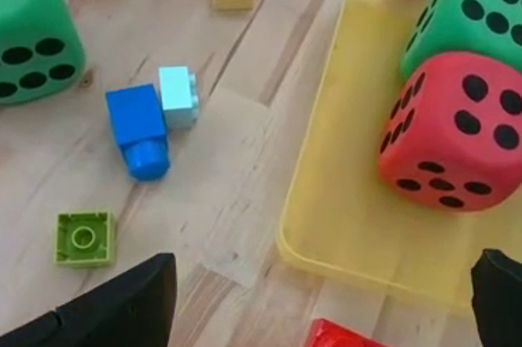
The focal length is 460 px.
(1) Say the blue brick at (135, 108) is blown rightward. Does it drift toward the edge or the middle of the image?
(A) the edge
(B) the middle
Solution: B
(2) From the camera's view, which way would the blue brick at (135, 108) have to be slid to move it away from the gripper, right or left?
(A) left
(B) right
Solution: A
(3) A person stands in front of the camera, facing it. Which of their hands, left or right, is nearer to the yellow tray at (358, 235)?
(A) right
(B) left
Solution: B
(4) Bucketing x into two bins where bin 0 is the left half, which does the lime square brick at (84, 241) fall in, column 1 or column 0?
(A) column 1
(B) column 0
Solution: B
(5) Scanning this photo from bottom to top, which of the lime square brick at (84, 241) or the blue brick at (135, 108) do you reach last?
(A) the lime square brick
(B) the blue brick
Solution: B
